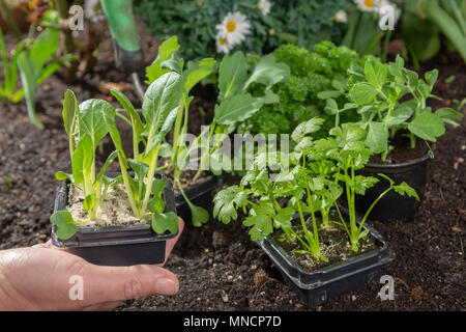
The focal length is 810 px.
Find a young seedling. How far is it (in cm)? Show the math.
Location: (307, 188)
Edges: (220, 219), (406, 184)
Size in the image = √((406 − 220)² + (219 − 184)²) = 189 px
True size ≈ 16.5 cm
Distance = focal length × true size / size in the image = 810 × 16.5 / 189 = 70.7 cm
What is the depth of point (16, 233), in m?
0.87
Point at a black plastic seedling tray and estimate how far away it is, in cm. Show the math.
Location: (330, 274)
Edges: (281, 274), (394, 258)
Size in the image = √((394 − 281)² + (274 − 258)²) = 114 px
True size ≈ 10.1 cm
Distance = focal length × true size / size in the image = 810 × 10.1 / 114 = 71.8 cm
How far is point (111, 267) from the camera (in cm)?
70.3
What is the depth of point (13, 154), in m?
1.03
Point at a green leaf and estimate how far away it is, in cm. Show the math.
Location: (162, 107)
Edges: (146, 155), (172, 72)
Size in the image = √((172 − 146)² + (155 − 72)²) = 87 px
True size ≈ 7.5 cm
Distance = focal length × true size / size in the image = 810 × 7.5 / 87 = 69.8 cm
